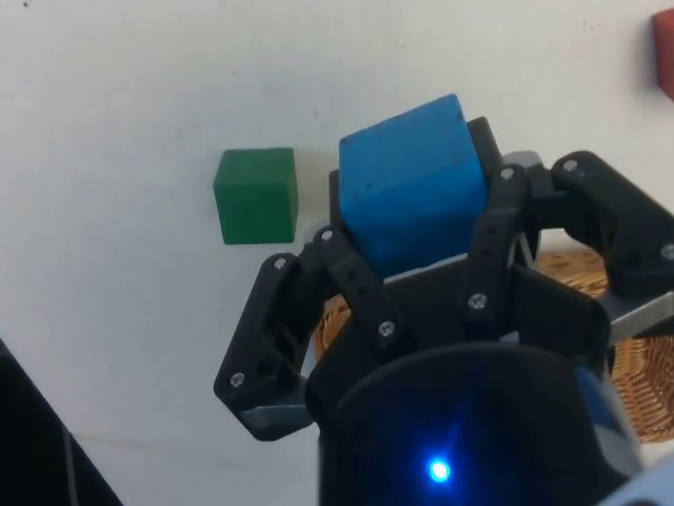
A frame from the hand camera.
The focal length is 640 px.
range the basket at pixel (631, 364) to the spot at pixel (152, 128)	44 cm
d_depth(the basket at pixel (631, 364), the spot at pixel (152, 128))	11 cm
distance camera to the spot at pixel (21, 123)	45 cm
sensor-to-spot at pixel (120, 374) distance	60 cm
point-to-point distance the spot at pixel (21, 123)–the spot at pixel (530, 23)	35 cm
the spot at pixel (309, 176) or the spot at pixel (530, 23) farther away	The spot at pixel (309, 176)
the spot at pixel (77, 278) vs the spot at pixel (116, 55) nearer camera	The spot at pixel (116, 55)
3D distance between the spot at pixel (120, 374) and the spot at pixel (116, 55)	31 cm
